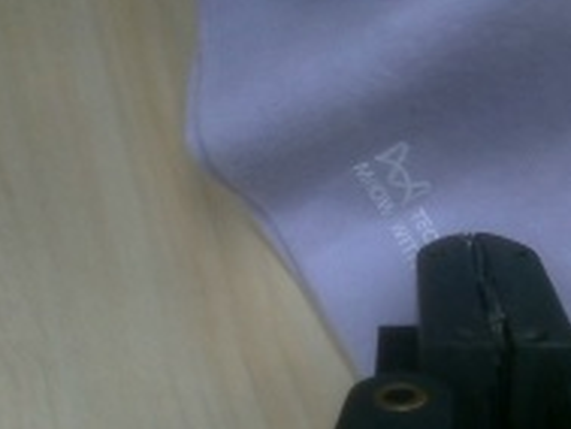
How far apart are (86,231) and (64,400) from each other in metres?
0.03

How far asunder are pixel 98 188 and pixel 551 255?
8.7 cm

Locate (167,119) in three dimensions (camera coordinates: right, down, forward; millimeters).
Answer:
(-23, -19, 141)

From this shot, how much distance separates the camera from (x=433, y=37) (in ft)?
0.39

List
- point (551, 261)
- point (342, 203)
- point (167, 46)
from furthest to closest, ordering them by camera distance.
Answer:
point (167, 46), point (342, 203), point (551, 261)

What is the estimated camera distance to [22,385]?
0.406 feet

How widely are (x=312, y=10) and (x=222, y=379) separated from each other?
7.2 cm

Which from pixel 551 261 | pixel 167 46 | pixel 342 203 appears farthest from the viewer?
pixel 167 46

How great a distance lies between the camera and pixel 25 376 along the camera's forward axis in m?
0.12

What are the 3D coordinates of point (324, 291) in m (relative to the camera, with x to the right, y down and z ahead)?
(0.007, 0.014, 0.119)

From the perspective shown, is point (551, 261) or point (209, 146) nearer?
point (551, 261)

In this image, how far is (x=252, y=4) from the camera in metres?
0.14

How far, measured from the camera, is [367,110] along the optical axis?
0.12 meters

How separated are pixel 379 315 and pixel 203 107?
55 mm

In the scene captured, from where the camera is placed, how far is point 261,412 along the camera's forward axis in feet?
0.37

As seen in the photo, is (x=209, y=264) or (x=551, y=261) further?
(x=209, y=264)

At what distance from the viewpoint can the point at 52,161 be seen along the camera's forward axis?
142mm

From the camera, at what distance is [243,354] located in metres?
0.12

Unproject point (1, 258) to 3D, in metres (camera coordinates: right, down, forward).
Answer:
(-0.052, 0.009, 0.135)

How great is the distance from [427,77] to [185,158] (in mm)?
50

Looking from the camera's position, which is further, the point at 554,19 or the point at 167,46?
the point at 167,46

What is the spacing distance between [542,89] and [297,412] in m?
0.07

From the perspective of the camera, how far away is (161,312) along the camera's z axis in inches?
4.89
